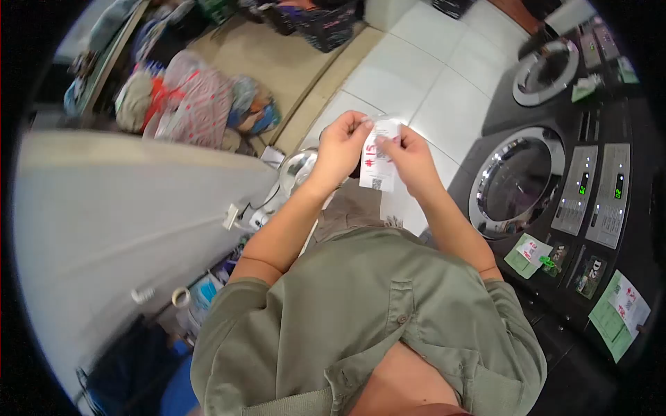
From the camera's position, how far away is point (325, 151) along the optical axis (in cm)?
27.7

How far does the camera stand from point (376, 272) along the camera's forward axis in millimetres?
232

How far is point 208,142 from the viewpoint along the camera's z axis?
2.512 feet

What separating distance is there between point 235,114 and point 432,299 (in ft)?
3.633

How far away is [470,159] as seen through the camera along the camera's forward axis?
1039 millimetres

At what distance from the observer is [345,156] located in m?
0.278

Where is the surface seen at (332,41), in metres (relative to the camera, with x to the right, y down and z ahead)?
(-0.054, -1.018, 0.950)

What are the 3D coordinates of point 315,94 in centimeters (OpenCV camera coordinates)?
(-15.4, -71.0, 111.2)

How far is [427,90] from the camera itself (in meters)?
1.089

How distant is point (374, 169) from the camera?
318 millimetres

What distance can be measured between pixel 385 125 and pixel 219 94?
0.821 m

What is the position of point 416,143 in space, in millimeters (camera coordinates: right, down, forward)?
(102, -98, 267)

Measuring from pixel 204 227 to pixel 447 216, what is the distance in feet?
3.027

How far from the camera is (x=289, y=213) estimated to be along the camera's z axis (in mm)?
294

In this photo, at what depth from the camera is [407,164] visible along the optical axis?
0.883ft
